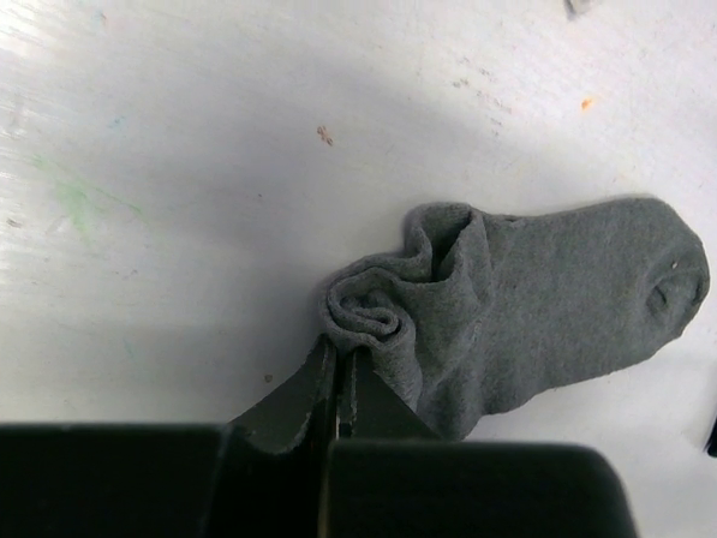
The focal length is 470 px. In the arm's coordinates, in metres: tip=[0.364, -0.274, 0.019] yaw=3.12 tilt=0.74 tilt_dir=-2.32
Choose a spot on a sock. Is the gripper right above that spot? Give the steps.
Sock: at (495, 311)
Spot straight below the gripper: (334, 337)
Offset right in the picture ≈ 0.068 m
Offset up in the picture ≈ -0.003 m
Picture right, in the arm's axes = (cos(yaw), sin(yaw)) = (cos(3.12), sin(3.12)) = (-1.000, 0.022)
Picture up, in the arm's axes = (-sin(yaw), cos(yaw)) = (-0.022, -1.000)
Move = offset right × picture right + offset up × picture up = 0.068 × (-1.000, 0.022) + (-0.003) × (-0.022, -1.000) = (-0.068, 0.004) m
Goal = tip + move = (0.364, -0.274) + (-0.068, 0.004) = (0.296, -0.270) m
Distance to move = √((-0.068)² + 0.004²) = 0.068 m
Lined up (within 0.02 m)? 0.068 ≥ 0.02, so no
